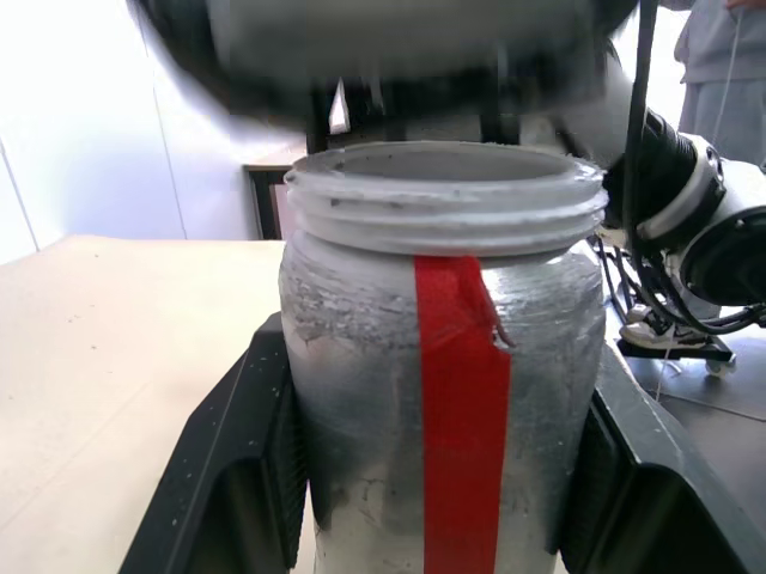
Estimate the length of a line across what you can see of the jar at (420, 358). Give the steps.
Actual size ≈ 4.1 cm
Edges: (290, 358), (599, 358)
Size in pixels = 599 − 290 = 309 px
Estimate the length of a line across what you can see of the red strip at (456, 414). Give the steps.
Actual size ≈ 1.0 cm
Edges: (422, 416), (506, 413)
Size in pixels = √((506 − 422)² + (416 − 413)²) = 84 px
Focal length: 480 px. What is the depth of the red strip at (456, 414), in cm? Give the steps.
Depth = focal length × actual size / size in pixels = 480 × 1.0 / 84 = 5.7 cm
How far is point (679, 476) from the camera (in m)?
0.054
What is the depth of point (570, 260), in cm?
6.1
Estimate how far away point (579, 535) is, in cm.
6.6
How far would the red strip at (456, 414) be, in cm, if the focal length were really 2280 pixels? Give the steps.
Depth = focal length × actual size / size in pixels = 2280 × 1.0 / 84 = 27.1 cm
